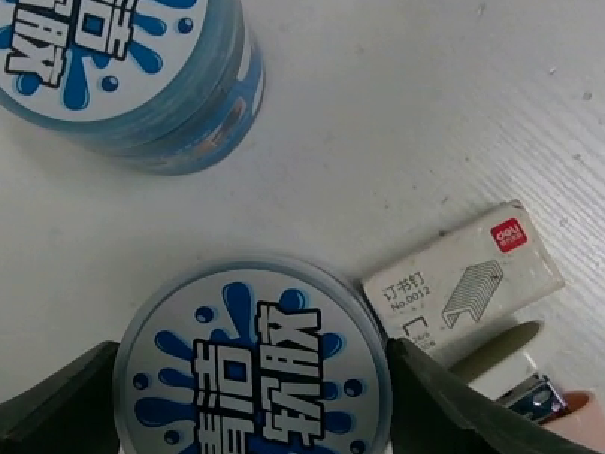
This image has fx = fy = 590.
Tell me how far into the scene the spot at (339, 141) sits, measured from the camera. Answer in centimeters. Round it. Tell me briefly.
20 cm, roughly.
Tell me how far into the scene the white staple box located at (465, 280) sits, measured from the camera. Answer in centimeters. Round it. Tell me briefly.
18 cm, roughly.
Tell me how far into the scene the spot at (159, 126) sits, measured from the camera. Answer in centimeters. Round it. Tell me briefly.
14 cm, roughly.
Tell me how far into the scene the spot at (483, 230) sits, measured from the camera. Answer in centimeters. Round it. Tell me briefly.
18 cm, roughly.
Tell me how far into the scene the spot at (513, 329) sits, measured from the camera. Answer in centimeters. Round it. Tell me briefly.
18 cm, roughly.
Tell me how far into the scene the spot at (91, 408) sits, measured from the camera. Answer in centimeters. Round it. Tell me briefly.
11 cm, roughly.
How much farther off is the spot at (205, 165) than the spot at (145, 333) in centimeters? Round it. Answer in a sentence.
It's 6 cm deeper.
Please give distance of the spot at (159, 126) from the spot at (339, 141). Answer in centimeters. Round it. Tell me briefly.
Roughly 7 cm in a straight line.
